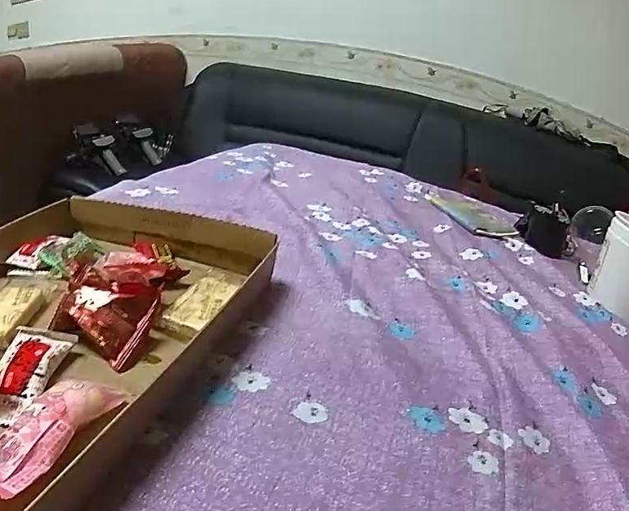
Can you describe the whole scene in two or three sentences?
A surface covered with a purple floral cloth fills most of the view, with a shallow cardboard container of wrapped snacks at the left. Behind it are a black padded couch and a brown padded seat back against a pale wall with a decorative border. A few other items, including a white container and a small black object, sit near the right edge.

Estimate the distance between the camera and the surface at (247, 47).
74.2 in

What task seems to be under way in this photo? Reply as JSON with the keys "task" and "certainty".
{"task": "sorting or picking up wrapped snacks", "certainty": "low"}

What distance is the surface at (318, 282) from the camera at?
15.9 in

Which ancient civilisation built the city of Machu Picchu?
The Inca

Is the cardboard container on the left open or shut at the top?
Open

